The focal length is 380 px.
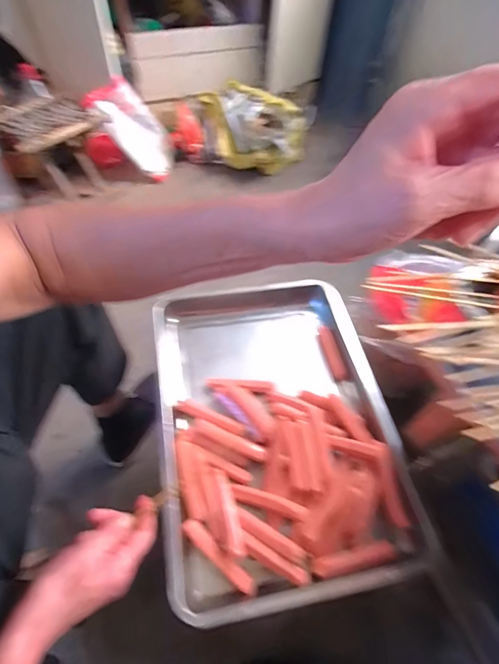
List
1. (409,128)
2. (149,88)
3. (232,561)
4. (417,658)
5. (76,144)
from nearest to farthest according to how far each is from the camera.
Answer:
(409,128) < (232,561) < (417,658) < (76,144) < (149,88)

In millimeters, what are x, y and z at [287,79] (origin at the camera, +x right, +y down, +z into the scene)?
(148, -992, 1485)

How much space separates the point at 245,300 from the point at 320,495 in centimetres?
36.2

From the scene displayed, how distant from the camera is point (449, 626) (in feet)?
2.042

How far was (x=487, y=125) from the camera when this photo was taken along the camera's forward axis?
184 millimetres

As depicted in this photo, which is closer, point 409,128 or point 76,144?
point 409,128

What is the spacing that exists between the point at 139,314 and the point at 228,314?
0.367m

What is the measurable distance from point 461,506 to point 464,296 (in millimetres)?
527

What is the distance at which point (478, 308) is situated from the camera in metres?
0.374

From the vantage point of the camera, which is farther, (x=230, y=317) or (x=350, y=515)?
(x=230, y=317)

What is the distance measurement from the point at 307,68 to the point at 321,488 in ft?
5.137

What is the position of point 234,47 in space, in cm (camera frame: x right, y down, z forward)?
(-5.5, -101.3, 134.8)

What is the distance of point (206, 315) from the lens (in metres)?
0.707

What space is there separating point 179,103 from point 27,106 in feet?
1.760

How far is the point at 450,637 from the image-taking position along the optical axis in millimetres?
622

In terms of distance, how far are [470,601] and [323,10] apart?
173.6 centimetres

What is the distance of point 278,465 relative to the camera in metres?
0.550

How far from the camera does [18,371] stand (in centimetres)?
46.9

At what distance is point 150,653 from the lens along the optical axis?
61.8cm

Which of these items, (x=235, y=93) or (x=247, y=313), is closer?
(x=247, y=313)

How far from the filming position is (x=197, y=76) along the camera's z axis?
4.490 feet

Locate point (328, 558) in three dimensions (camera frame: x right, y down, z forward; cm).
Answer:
(9.8, 28.2, 47.2)

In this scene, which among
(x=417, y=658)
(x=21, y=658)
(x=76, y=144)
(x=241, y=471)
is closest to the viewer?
(x=21, y=658)
